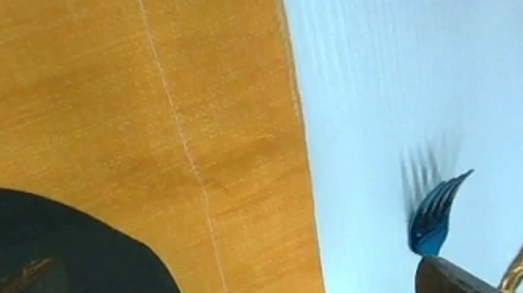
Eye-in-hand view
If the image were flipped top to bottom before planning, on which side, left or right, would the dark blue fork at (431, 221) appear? Right.
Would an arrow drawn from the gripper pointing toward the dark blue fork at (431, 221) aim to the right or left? Right.
